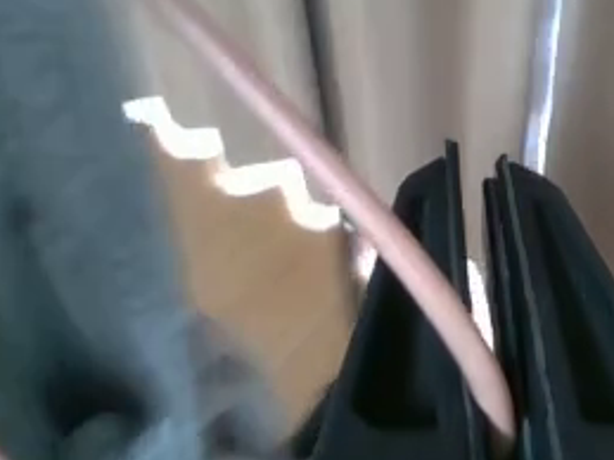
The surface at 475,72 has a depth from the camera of 854 millimetres.
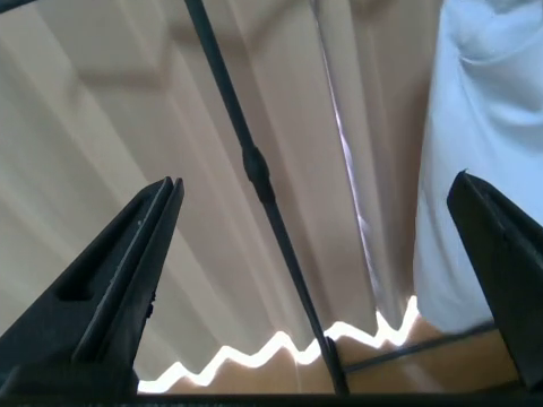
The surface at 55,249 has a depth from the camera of 873 millimetres.
